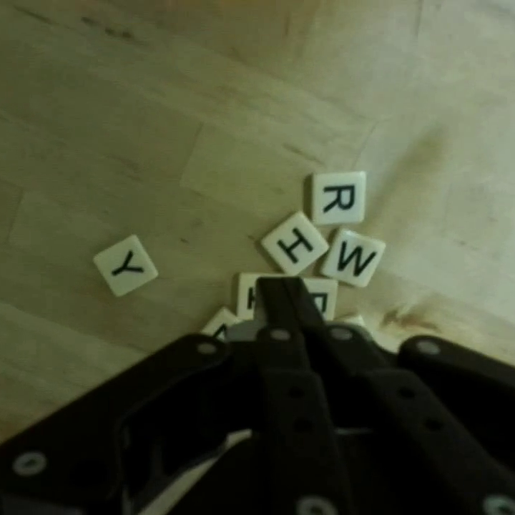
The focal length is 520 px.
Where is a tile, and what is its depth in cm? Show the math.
Pixel: (125, 265)
Edges: (104, 278), (148, 254)
Size in the image = √((148 - 104)² + (278 - 254)²) = 50 px
Actual size ≈ 1.9 cm
Distance from the camera = focal length × actual size / size in the image = 520 × 1.9 / 50 = 19.8 cm
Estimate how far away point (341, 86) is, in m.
0.181
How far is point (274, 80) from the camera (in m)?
0.181
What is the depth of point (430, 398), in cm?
9.6
